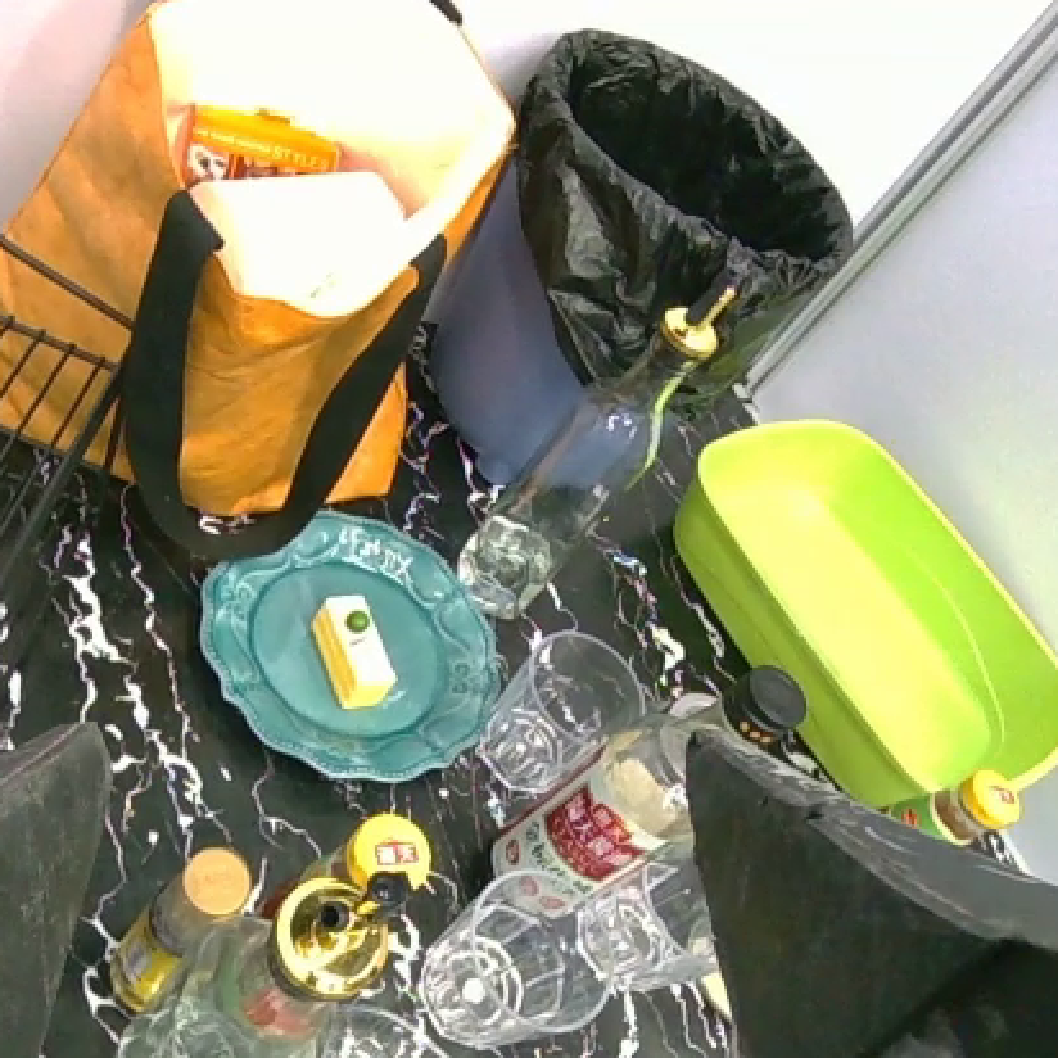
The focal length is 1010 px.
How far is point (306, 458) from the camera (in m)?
0.633
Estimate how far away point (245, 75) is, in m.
0.657
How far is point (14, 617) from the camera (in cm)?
60.0
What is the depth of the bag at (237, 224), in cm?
52.9
